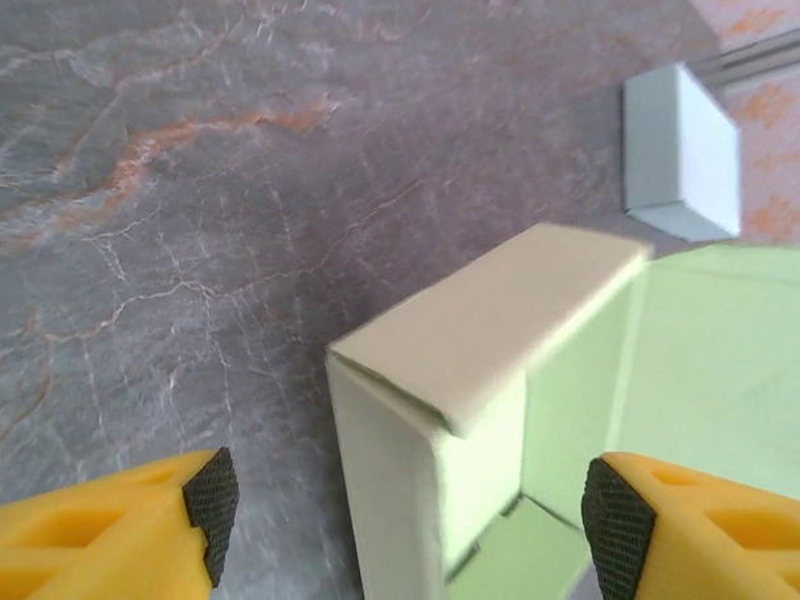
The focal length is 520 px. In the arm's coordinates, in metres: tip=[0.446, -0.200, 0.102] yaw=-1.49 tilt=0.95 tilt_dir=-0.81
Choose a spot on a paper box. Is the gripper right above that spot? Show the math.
Paper box: at (477, 395)
Spot straight below the gripper: (192, 421)
Gap right in the picture ≈ 0.023 m
Gap up in the picture ≈ 0.012 m
Picture right, in the arm's axes = (cos(yaw), sin(yaw)) = (cos(-1.49), sin(-1.49)) = (0.081, -0.997)
Picture up, in the arm's axes = (-sin(yaw), cos(yaw)) = (0.997, 0.081)
Move = gap right · picture right + gap up · picture up = 0.023 · (0.081, -0.997) + 0.012 · (0.997, 0.081) = (0.014, -0.022) m
Goal = tip + move = (0.446, -0.200) + (0.014, -0.022) = (0.460, -0.222) m
Distance to move = √(0.014² + (-0.022)²) = 0.026 m
Lined up (within 0.02 m)? 0.026 ≥ 0.02, so no
